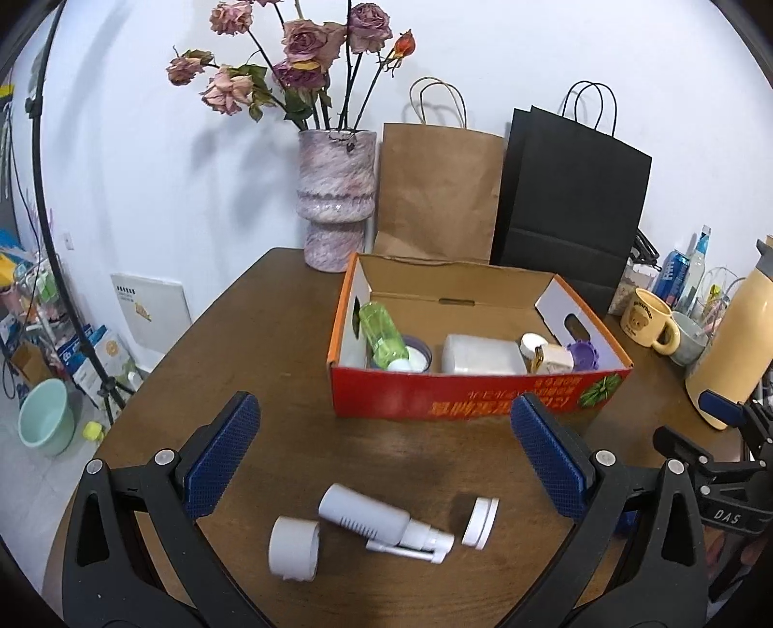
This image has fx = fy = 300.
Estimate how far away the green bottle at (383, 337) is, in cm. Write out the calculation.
Real span ≈ 3.2 cm
Endpoints: (369, 343), (398, 332)
Span in the image = √((398 - 369)² + (343 - 332)²) = 31 px
Depth = focal length × real span / span in the image = 300 × 3.2 / 31 = 31.0 cm
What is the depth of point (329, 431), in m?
0.246
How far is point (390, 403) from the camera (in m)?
0.246
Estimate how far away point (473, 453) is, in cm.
23.5
